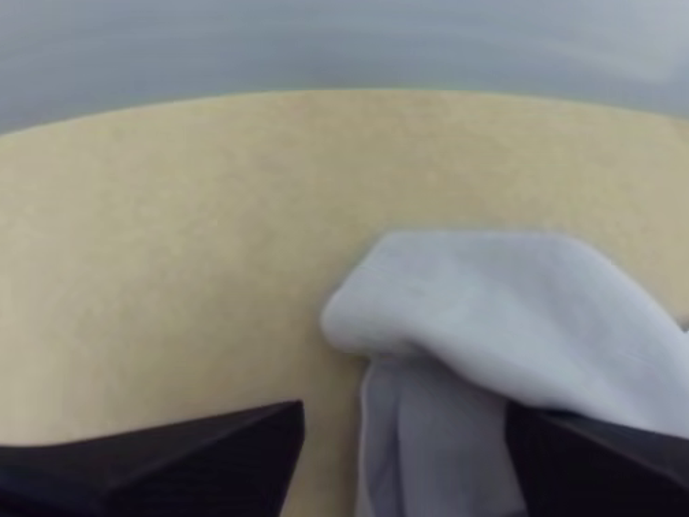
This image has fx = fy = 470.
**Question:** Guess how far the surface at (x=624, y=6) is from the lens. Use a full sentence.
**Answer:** From where the picture was taken, the surface at (x=624, y=6) is about 31.0 centimetres away.

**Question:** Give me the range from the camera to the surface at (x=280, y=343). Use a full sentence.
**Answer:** The range from the camera to the surface at (x=280, y=343) is 14.1 centimetres.

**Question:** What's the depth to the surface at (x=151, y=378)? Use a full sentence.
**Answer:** From where the picture was taken, the surface at (x=151, y=378) is about 12.9 centimetres away.

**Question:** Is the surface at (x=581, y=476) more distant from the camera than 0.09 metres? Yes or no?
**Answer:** No

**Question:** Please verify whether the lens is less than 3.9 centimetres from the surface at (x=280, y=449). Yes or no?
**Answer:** No

